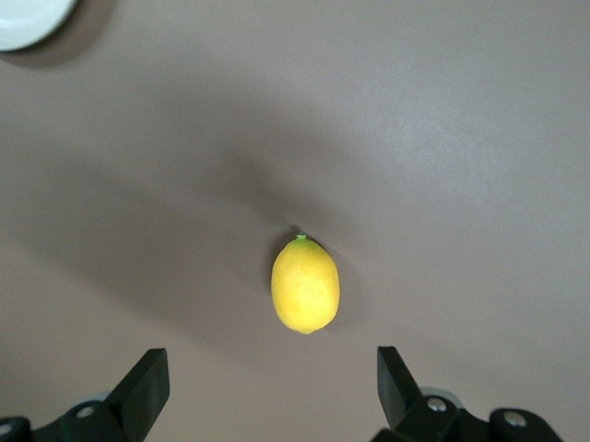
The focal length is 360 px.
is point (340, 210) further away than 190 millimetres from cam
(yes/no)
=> yes
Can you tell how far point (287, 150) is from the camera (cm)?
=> roughly 33.1 centimetres
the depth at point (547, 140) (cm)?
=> roughly 29.8 centimetres
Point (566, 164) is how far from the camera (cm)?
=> roughly 30.1 centimetres
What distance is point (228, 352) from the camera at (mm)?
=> roughly 397 millimetres
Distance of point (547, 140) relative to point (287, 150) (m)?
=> roughly 0.223 metres
